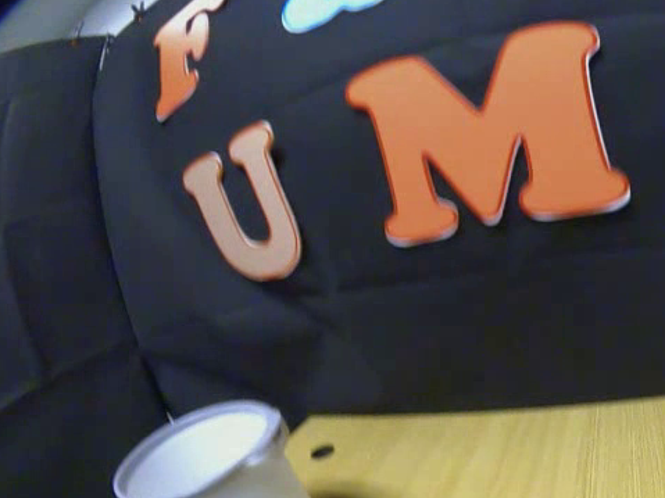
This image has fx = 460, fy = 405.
* **the point at (331, 119) distance from lens:** 48.3 cm.
* **camera-to-point at (542, 343) distance:** 44.4 cm.
* **depth reading for the point at (586, 106):** 33.7 cm.
* **farther-by the point at (288, 235) vs the point at (296, 49):** 8.4 cm.
* **the point at (429, 255)/the point at (618, 187) closer to camera:** The point at (618, 187).
* **the point at (288, 235) / the point at (542, 343) distance:** 34.1 cm.
